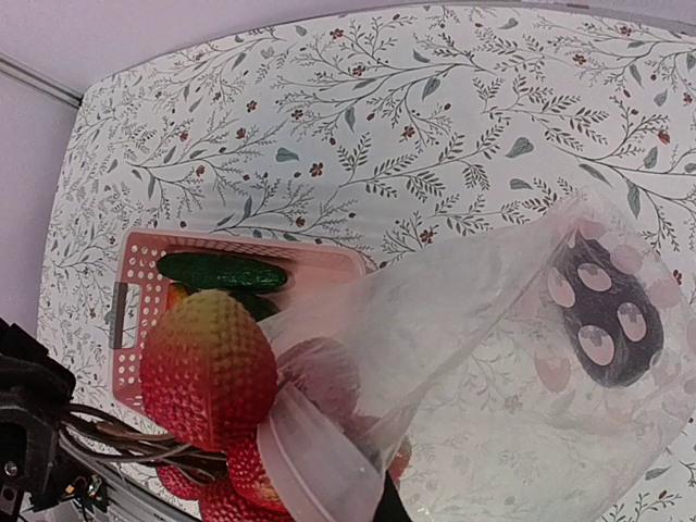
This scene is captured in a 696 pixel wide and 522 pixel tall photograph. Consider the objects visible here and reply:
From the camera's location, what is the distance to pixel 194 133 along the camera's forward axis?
0.472 meters

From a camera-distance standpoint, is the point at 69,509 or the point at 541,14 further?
the point at 69,509

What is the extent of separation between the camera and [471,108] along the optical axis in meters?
0.354

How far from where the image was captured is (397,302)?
29.3cm

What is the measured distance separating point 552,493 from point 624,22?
529mm

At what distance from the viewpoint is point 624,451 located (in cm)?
24.6

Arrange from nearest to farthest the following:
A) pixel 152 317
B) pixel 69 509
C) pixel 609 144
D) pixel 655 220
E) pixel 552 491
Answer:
pixel 552 491
pixel 655 220
pixel 609 144
pixel 152 317
pixel 69 509

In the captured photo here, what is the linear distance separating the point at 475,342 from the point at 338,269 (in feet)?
0.502

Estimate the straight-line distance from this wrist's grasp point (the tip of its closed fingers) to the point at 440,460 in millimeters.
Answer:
240

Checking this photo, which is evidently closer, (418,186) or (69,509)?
(418,186)

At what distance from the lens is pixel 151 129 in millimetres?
507

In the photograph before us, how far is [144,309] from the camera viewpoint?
0.406 meters

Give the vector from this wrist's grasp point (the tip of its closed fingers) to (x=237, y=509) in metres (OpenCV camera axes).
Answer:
(-0.038, 0.030, 0.006)

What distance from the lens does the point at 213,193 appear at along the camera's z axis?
1.455 ft

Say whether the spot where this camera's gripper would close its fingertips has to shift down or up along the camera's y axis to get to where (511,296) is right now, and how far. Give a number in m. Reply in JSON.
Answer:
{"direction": "up", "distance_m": 0.022}

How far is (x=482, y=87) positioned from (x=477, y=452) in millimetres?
361

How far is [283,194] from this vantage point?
0.409m

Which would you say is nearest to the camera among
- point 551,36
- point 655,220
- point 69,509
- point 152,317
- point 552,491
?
point 552,491

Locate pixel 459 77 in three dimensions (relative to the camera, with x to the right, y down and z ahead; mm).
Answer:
(120, -199, 361)

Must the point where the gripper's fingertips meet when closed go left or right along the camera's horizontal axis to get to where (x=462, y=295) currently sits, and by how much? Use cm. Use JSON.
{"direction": "right", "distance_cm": 8.9}

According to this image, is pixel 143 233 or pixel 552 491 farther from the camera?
pixel 143 233

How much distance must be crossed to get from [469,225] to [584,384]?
0.182 m

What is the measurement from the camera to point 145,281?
15.89 inches

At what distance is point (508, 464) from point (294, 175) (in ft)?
1.205

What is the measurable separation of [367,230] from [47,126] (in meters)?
0.768

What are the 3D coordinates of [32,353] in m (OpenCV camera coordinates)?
(-0.173, 0.051, 0.145)

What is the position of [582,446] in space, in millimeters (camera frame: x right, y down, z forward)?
(207, 166, 256)
